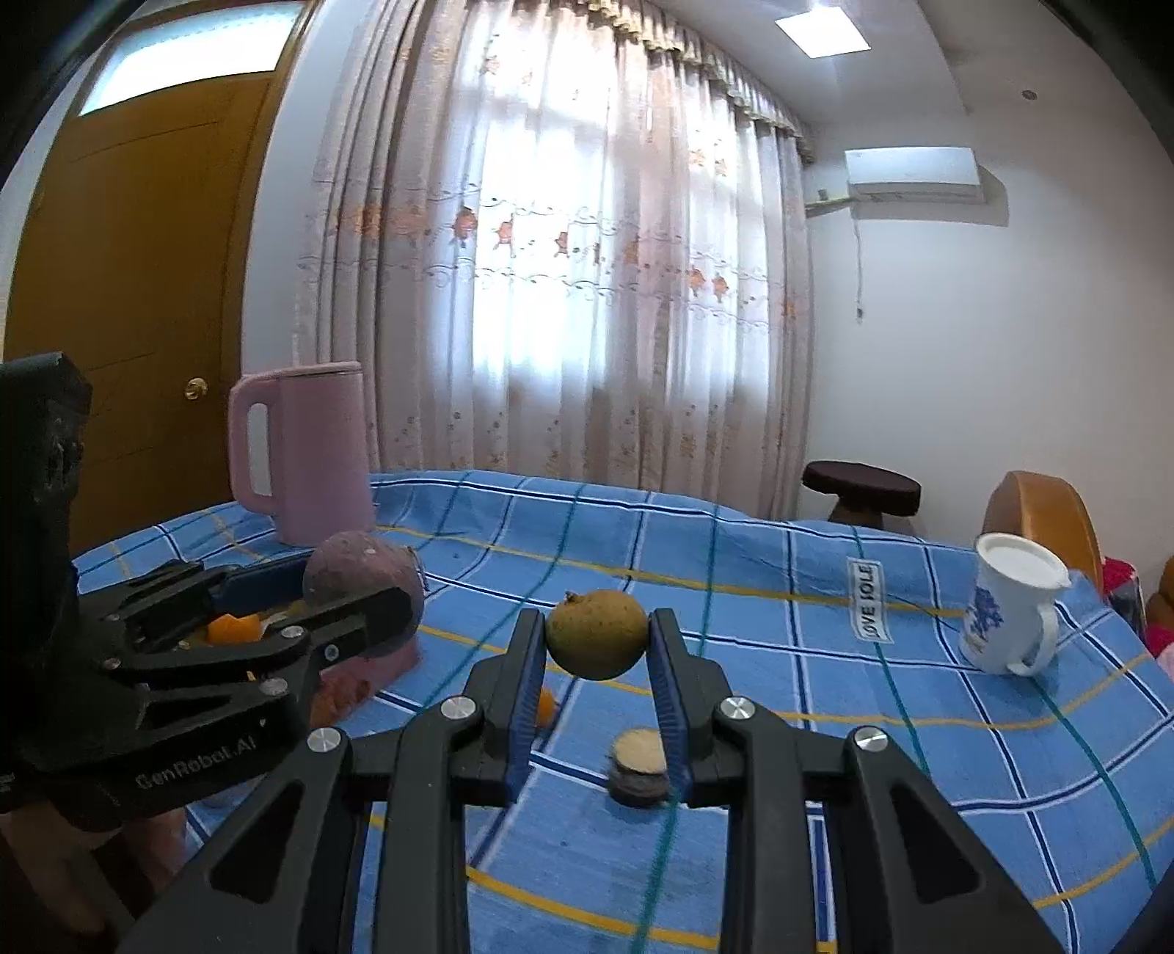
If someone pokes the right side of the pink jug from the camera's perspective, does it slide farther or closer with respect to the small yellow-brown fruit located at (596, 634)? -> Farther
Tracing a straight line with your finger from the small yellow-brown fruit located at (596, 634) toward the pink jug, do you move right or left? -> Left
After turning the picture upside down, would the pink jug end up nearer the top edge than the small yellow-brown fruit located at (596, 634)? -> No
